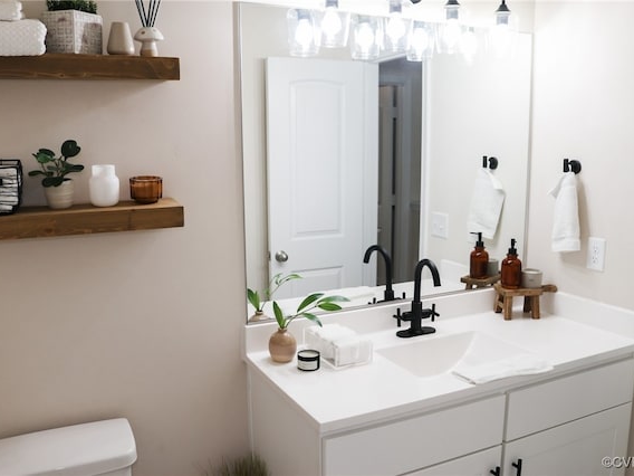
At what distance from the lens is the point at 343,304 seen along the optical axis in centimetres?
212

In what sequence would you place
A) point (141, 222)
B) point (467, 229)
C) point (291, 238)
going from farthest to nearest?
point (467, 229)
point (291, 238)
point (141, 222)

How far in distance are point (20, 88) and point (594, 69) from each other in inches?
73.5

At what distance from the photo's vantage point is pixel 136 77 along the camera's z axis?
1590mm

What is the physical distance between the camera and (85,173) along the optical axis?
1.70 m

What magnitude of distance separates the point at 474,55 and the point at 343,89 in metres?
0.61

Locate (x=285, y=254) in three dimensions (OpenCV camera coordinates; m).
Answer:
(-0.10, 0.05, 1.99)

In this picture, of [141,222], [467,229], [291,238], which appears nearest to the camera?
[141,222]

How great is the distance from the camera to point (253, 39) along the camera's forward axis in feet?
6.08

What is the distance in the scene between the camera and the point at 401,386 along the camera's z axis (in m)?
1.71

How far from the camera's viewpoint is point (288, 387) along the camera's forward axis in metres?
1.70

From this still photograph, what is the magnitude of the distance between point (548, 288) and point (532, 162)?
505mm

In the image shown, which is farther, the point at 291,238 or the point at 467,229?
the point at 467,229

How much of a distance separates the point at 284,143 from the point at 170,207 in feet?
1.54

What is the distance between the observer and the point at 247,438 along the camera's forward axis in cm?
204

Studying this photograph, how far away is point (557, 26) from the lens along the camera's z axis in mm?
2289

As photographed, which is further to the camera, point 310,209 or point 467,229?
point 467,229

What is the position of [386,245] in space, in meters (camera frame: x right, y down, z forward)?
(0.25, 0.03, 2.17)

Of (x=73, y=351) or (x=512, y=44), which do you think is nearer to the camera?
(x=73, y=351)

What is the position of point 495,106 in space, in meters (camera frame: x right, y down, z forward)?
(0.70, -0.51, 2.38)

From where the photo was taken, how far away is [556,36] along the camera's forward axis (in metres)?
2.30

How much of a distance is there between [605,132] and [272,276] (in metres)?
1.27

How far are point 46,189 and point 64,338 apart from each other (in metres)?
0.44
